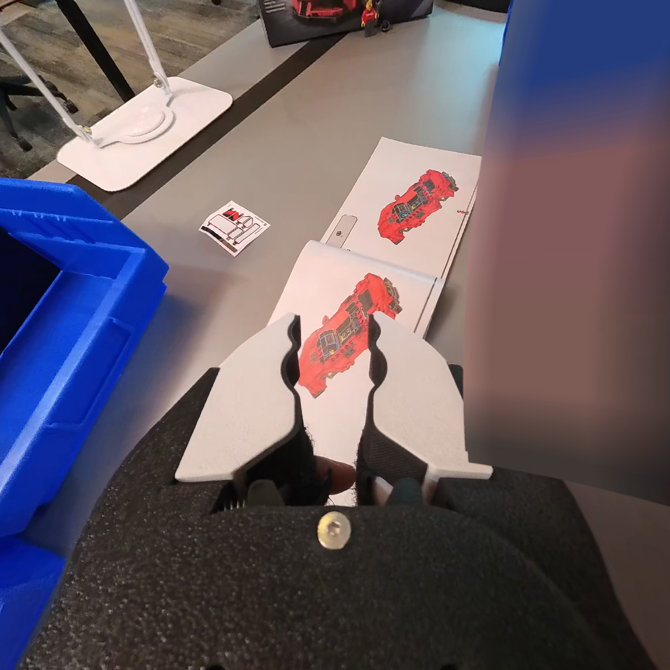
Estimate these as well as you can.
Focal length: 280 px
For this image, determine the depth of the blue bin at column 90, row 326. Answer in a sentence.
It's about 20.2 cm away.

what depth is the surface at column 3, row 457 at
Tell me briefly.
Depth: 22.2 cm.

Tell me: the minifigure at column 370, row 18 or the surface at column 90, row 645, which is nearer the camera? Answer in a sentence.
The surface at column 90, row 645 is in front.

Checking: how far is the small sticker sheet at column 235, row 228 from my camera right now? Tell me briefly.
Maybe 30.4 cm.

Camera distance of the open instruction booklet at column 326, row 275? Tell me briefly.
Estimated at 25.0 cm.

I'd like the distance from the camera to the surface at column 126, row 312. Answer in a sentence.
Its depth is about 21.6 cm.

